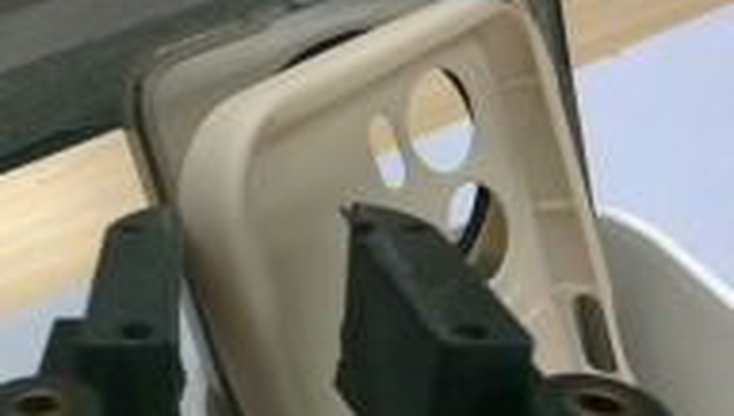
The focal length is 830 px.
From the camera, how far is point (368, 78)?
116 millimetres

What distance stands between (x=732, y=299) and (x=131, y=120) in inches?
4.38

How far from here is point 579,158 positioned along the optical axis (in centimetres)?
15.4

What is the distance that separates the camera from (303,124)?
109 mm

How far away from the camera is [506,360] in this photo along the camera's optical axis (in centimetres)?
7.7

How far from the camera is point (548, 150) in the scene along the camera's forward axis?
14.9 cm

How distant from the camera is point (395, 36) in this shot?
120 millimetres

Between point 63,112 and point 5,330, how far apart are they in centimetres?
125.2

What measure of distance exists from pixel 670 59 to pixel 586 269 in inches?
9.53

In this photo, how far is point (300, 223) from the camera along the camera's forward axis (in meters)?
0.106

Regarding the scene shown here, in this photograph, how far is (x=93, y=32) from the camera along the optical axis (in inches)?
62.74

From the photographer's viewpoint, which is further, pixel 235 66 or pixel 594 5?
pixel 594 5

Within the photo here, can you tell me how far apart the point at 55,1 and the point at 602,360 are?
173.1 cm

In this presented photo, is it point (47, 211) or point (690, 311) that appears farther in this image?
point (47, 211)

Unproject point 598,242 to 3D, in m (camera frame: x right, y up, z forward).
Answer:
(0.040, -0.006, 0.161)

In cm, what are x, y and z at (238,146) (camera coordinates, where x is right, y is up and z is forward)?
(-1.5, 0.7, 9.8)

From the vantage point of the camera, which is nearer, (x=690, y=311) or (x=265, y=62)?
(x=265, y=62)
